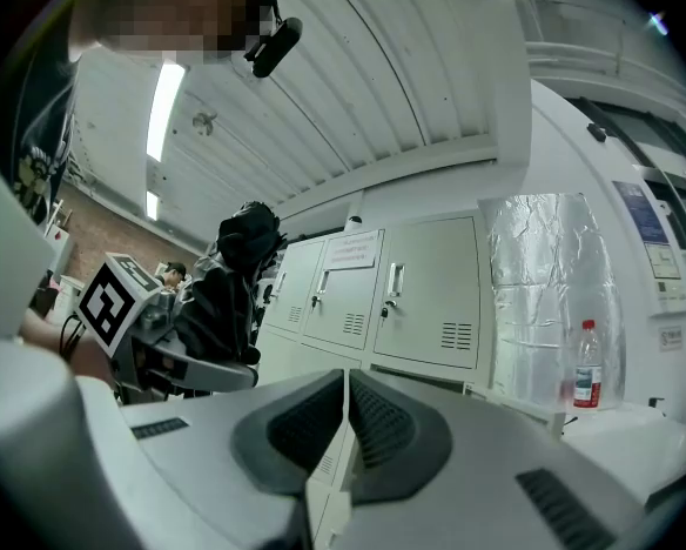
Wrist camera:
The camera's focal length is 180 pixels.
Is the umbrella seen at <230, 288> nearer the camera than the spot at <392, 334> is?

Yes.

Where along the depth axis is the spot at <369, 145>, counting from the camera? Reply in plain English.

About 1284 mm.

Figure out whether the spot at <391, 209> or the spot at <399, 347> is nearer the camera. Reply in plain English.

The spot at <399, 347>, it seems.

